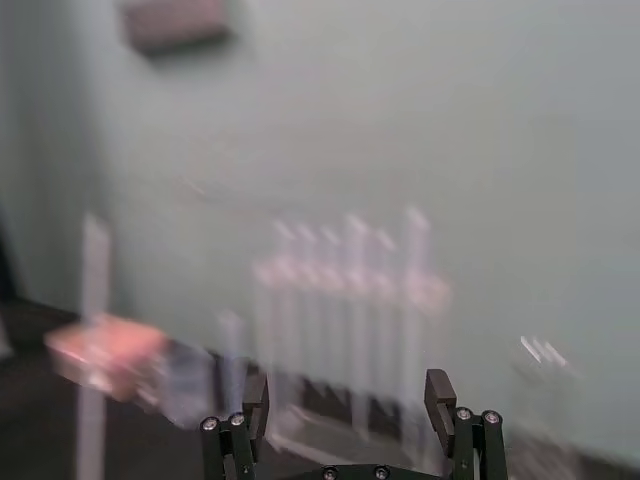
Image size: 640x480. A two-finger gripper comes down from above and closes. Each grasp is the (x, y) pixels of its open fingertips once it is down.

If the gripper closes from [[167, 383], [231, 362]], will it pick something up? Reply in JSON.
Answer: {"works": false, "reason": "finger_hits_object"}

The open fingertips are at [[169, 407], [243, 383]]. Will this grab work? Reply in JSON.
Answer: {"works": false, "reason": "slips"}

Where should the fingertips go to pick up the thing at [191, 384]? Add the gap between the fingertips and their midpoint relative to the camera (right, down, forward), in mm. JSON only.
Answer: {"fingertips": [[151, 393], [223, 373]], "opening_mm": 78, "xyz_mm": [-151, 153, 438]}

